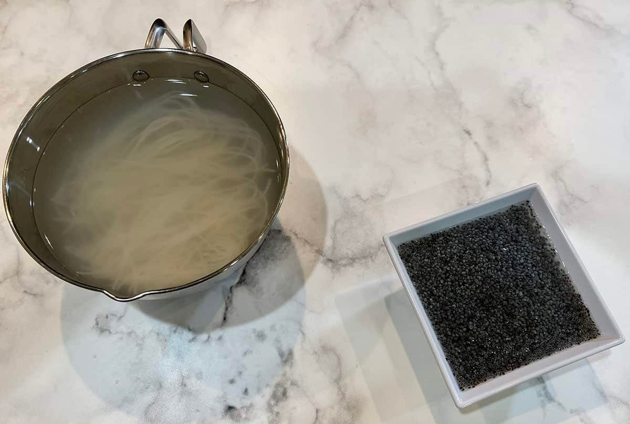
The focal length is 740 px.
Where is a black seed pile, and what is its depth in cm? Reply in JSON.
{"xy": [496, 295], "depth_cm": 46.7}
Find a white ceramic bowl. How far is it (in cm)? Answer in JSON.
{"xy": [568, 263], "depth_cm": 46.3}
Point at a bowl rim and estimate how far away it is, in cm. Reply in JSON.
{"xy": [95, 65], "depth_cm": 44.8}
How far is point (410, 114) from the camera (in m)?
0.538
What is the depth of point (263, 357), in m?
0.476
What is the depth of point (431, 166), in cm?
52.3
